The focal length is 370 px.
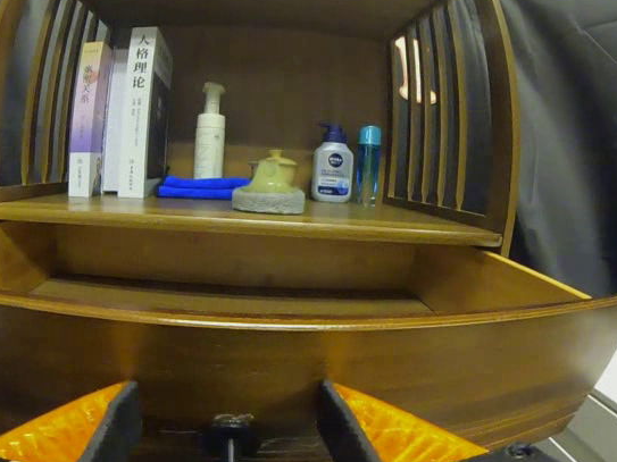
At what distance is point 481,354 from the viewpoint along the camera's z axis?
155 millimetres

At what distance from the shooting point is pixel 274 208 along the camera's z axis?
36.1cm

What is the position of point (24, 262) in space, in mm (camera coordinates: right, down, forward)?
(-304, 38, 317)

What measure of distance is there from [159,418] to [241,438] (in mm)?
36

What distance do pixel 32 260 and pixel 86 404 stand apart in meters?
0.332

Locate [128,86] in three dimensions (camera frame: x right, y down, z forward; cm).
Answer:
(-21.6, -21.3, 39.6)

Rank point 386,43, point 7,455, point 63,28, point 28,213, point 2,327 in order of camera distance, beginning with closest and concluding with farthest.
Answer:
point 7,455, point 2,327, point 28,213, point 63,28, point 386,43

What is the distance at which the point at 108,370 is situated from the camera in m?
0.121

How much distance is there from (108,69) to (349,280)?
0.456m

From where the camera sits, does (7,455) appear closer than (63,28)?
Yes

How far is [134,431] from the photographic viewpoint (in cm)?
11.4

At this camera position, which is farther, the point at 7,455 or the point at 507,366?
the point at 507,366

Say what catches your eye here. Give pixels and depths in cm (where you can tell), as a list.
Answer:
- small yellowish lidded pot (273, 181)
- white pump bottle (209, 132): 51.1 cm
- drawer floor (230, 296)
- blue bottle (368, 160): 57.4 cm
- countertop stand books (135, 112): 40.5 cm
- folded blue cloth (201, 184): 46.8 cm

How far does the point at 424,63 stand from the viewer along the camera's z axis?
0.511 m

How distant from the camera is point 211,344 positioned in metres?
0.127

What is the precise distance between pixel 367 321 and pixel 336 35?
2.188 feet

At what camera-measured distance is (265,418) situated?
13.8 centimetres

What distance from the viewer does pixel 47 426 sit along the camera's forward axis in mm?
81
